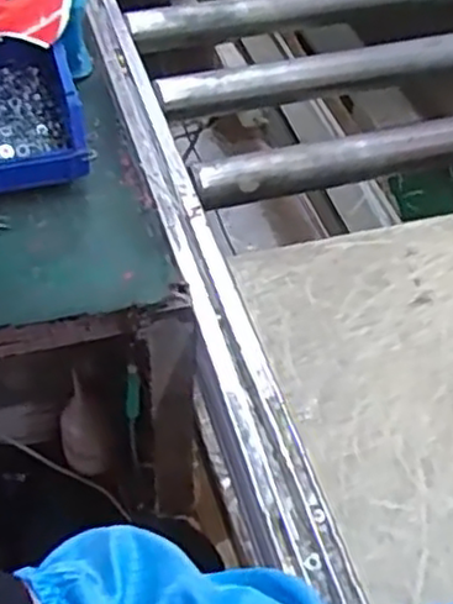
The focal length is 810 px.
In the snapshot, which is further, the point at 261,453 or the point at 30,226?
the point at 30,226

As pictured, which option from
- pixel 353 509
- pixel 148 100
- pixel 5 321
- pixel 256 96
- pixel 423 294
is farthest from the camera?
pixel 256 96

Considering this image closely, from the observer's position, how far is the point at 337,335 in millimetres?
648

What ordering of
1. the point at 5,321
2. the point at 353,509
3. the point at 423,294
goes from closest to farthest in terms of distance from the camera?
1. the point at 353,509
2. the point at 5,321
3. the point at 423,294

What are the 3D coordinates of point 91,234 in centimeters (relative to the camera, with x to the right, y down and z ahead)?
(-11.6, -5.9, 69.3)

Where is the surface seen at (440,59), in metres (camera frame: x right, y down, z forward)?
(0.260, -0.295, 0.983)

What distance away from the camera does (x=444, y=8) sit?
1.13m

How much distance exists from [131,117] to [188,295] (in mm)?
273

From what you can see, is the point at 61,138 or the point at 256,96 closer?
the point at 61,138

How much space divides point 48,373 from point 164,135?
1.170ft

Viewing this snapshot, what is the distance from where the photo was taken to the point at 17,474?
1037 mm

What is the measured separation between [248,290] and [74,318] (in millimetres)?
149

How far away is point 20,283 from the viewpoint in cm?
64.7

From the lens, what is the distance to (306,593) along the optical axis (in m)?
0.36

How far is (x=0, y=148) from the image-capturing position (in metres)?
0.72

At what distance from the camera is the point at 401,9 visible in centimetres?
111.2

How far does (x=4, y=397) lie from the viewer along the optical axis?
101.5 cm

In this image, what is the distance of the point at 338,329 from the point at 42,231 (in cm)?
26.3

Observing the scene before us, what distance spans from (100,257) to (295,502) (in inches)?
10.09

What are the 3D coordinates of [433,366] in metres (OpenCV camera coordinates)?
(0.159, 0.049, 0.629)

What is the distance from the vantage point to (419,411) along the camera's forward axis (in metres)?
0.60

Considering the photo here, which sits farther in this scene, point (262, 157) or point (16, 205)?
point (262, 157)

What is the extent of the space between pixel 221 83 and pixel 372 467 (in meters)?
0.52
